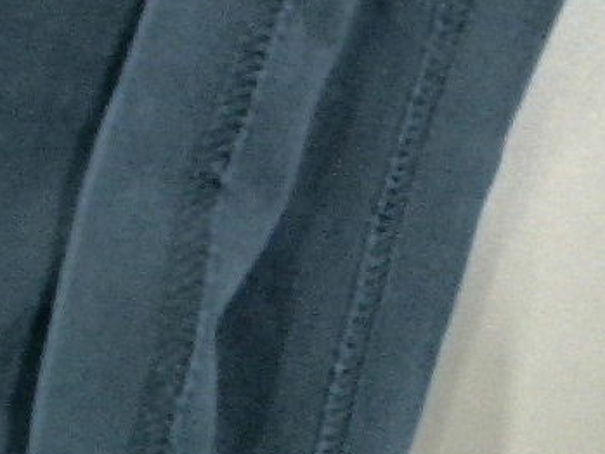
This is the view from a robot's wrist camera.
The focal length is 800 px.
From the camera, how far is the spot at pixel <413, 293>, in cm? approximately 14.6cm
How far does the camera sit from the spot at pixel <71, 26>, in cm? approximately 13.0cm
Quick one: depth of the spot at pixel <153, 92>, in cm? approximately 13.0cm
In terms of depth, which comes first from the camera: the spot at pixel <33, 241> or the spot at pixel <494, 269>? the spot at pixel <33, 241>
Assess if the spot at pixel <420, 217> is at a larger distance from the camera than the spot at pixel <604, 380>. no
